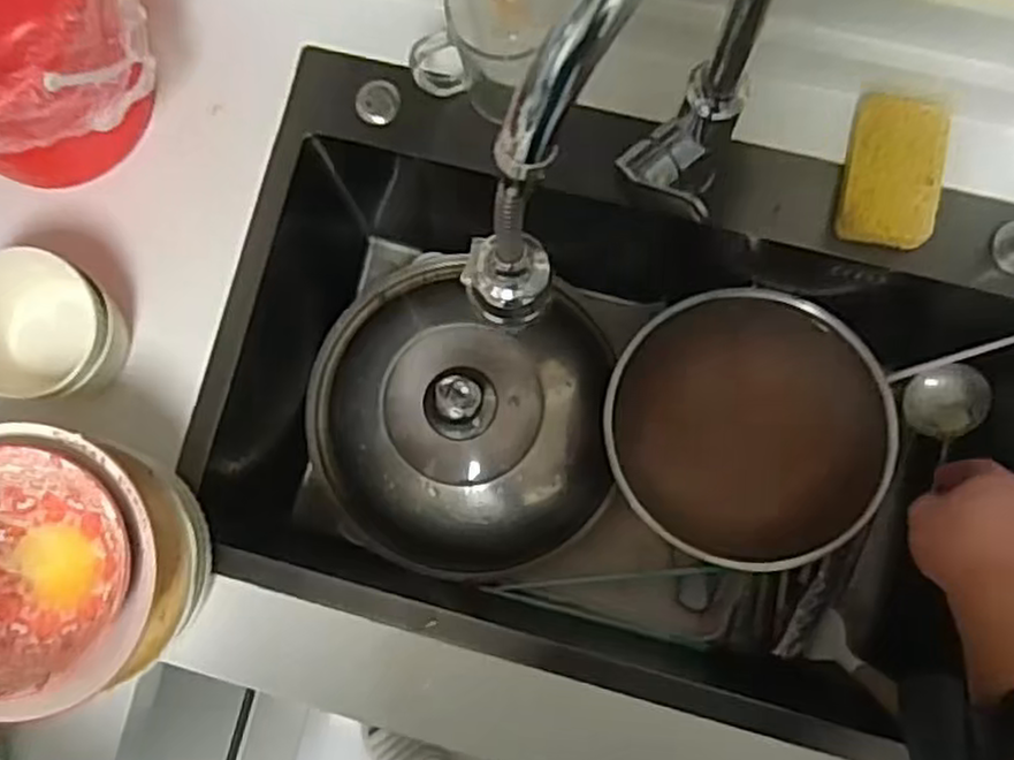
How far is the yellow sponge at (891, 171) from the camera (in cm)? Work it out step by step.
Endpoints: (909, 95), (878, 249)
Physical span ≈ 12.1 cm
Span in pixels = √((909 - 878)² + (249 - 95)²) = 157 px
Focal length ≈ 820 px
Distance from the camera = focal length × physical span / span in pixels = 820 × 12.1 / 157 = 63.2 cm
